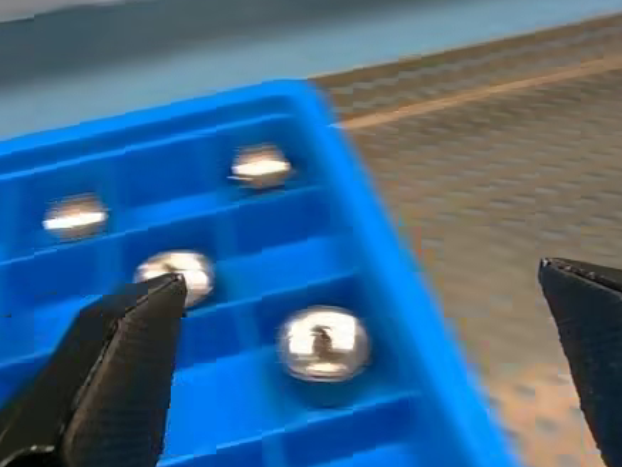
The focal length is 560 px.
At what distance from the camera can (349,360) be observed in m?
0.223

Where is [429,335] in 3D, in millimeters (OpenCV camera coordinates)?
(41, 35, 196)

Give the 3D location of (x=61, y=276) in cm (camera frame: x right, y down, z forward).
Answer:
(-11.5, 2.0, 25.7)

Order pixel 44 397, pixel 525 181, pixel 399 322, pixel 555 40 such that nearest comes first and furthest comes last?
pixel 44 397 < pixel 399 322 < pixel 525 181 < pixel 555 40

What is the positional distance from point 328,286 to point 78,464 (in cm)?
18.0

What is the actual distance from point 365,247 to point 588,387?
0.142m

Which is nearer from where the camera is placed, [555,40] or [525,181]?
[525,181]

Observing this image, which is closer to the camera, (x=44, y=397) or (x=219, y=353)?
(x=44, y=397)

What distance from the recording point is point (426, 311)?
203 mm

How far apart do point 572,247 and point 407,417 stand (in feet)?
0.474

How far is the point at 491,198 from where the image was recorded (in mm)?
315

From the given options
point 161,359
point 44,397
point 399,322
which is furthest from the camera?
point 399,322

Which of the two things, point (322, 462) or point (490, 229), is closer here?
point (322, 462)

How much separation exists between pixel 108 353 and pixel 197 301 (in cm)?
18.3

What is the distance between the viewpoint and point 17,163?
28.8 centimetres

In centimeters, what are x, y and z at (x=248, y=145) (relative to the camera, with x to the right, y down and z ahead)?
(-3.4, -4.8, 30.2)

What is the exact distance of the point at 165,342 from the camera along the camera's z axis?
0.094 metres

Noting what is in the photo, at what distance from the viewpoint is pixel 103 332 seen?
76mm

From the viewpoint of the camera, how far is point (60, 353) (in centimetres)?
7.3

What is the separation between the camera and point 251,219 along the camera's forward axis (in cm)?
26.9

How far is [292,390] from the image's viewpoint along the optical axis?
23.3 cm
